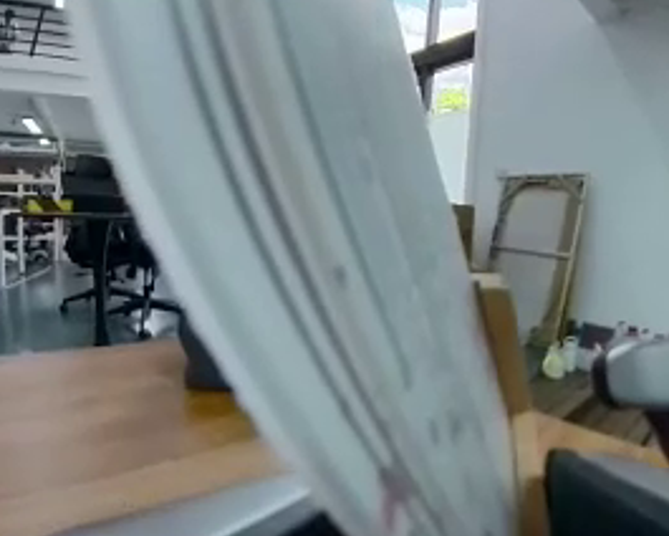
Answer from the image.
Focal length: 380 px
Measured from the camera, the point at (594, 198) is 2.07 m away.
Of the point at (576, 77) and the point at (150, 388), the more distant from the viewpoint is the point at (576, 77).
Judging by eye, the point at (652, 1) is 1.56 m from the camera.
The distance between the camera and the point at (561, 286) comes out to 2.13 m.
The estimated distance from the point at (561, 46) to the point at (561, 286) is 1.81 m.
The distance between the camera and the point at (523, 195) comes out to 2.52 m.
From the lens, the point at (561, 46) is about 2.21 m away.
